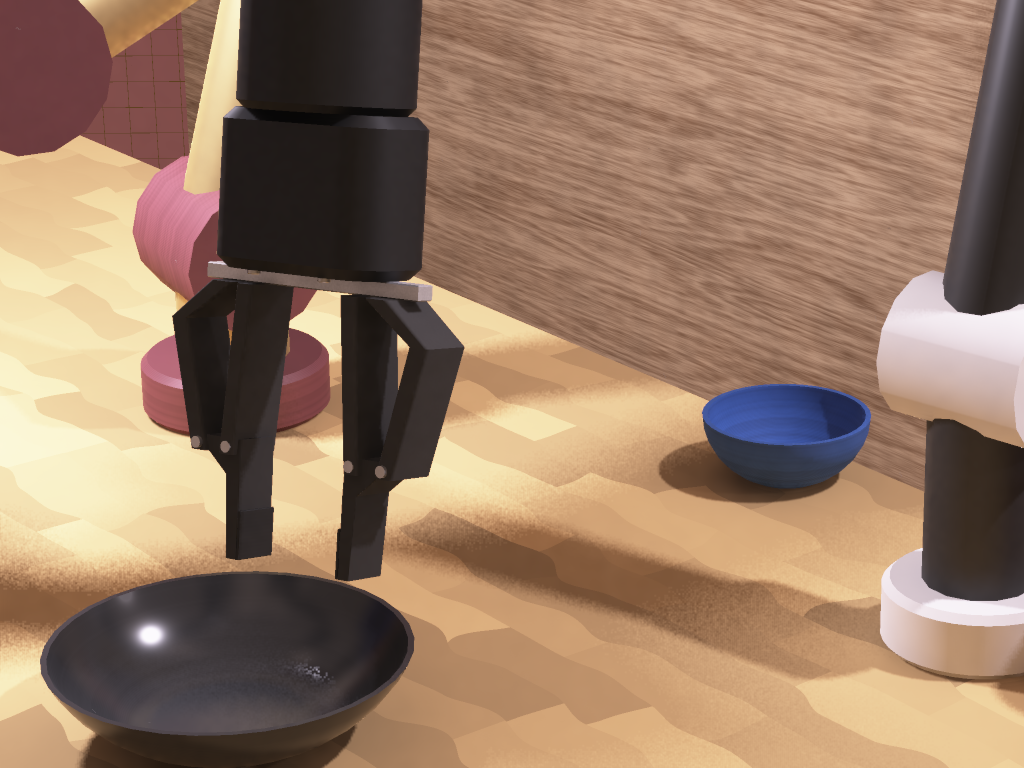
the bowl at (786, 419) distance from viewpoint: 1.73 m
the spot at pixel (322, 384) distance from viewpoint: 1.80 m
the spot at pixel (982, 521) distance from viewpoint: 1.44 m
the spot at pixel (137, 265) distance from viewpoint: 2.08 m
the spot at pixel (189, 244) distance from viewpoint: 1.73 m
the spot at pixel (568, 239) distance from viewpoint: 2.51 m
